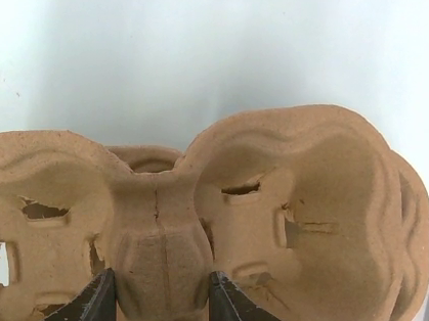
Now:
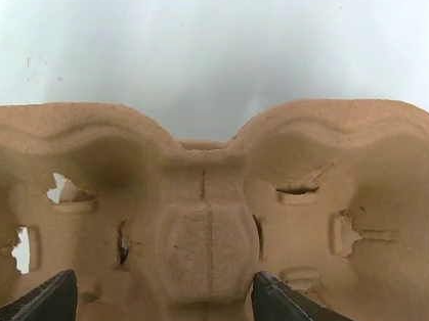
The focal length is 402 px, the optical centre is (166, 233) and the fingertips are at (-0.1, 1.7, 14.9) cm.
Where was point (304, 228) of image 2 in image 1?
[250, 225]
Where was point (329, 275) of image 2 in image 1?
[276, 267]
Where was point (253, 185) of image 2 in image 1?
[202, 193]
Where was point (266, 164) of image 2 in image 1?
[213, 172]
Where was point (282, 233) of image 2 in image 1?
[230, 233]
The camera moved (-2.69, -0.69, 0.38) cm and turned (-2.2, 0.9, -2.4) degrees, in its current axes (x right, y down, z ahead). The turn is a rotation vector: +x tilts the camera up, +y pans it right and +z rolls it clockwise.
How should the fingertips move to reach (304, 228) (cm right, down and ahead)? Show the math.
In image 1: (250, 225)
Lens distortion: small
Corrected for the turn = (250, 225) rotated by (2.2, -0.9, 2.4) degrees = (244, 213)
Disparity in x = 244 - 304 = -60 px
Pixels from centre = 244 - 166 = 78 px
Depth = (focal length · move right - pixels from centre · move ahead) / disparity = (402 · (-2.69) - 78 · 0.38) / (-60) = (-1081.38 - 29.64) / (-60) = -1111.02 / (-60) = 18.5 cm
Right of the camera = (x - centre x) · depth / focal length = (304 - 166) · 18.5 / 402 = 6.4 cm
Down from the camera = (y - centre y) · depth / focal length = (228 - 233) · 18.5 / 402 = -0.2 cm
Offset = (right, down, depth) - fingertips = (6.4, -0.2, 18.5) - (-0.1, 1.7, 14.9) = (6.5, -1.9, 3.6) cm
If I closed now, would that point be between the fingertips? no
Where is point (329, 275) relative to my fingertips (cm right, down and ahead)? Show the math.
In image 1: (276, 267)
Lens distortion: small
Corrected for the turn = (276, 267) rotated by (2.2, -0.9, 2.4) degrees = (268, 256)
Disparity in x = 268 - 329 = -61 px
Pixels from centre = 268 - 166 = 102 px
Depth = (focal length · move right - pixels from centre · move ahead) / disparity = (402 · (-2.69) - 102 · 0.38) / (-61) = (-1081.38 - 38.76) / (-61) = -1120.14 / (-61) = 18.4 cm
Right of the camera = (x - centre x) · depth / focal length = (329 - 166) · 18.4 / 402 = 7.5 cm
Down from the camera = (y - centre y) · depth / focal length = (275 - 233) · 18.4 / 402 = 1.9 cm
Offset = (right, down, depth) - fingertips = (7.5, 1.9, 18.4) - (-0.1, 1.7, 14.9) = (7.6, 0.2, 3.5) cm
If I closed now, would that point be between the fingertips? no
